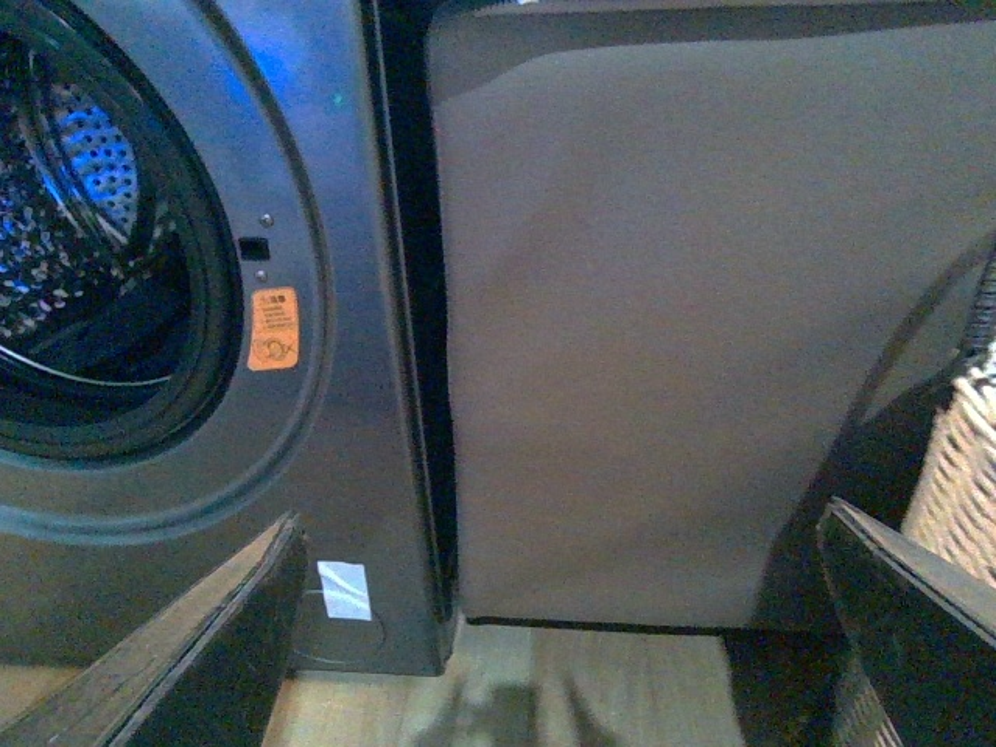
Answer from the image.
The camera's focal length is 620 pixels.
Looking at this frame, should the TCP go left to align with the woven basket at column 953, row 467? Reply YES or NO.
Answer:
NO
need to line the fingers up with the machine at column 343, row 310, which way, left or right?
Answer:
left
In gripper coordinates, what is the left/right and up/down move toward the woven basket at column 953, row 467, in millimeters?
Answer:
224 mm right, 126 mm down
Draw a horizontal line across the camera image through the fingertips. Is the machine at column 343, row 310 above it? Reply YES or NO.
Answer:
YES
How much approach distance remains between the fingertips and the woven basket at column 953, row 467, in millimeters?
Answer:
approx. 174 mm
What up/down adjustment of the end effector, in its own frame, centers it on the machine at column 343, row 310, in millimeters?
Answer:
69 mm down
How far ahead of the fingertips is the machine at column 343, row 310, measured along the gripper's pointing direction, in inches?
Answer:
approx. 9.5 in
